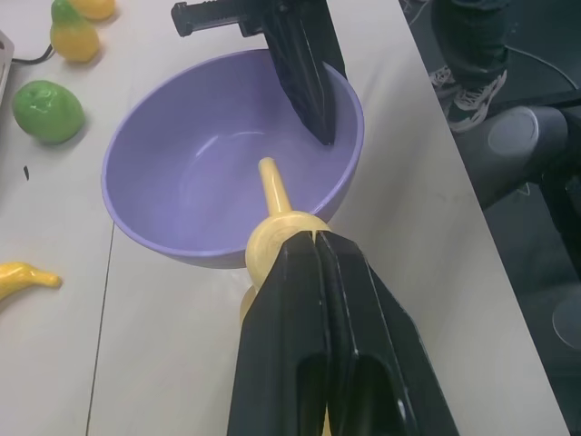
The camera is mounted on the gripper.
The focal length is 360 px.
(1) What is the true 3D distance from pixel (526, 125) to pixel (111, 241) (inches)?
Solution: Roughly 19.5 inches
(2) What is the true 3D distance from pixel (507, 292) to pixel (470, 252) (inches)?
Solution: Roughly 1.7 inches
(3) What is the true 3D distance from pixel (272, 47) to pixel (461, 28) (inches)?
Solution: Roughly 33.4 inches
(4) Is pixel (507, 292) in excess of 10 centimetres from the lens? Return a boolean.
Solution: True
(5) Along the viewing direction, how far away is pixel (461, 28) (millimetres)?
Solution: Roughly 840 millimetres
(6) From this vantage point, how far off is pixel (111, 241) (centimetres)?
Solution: Roughly 35.8 centimetres
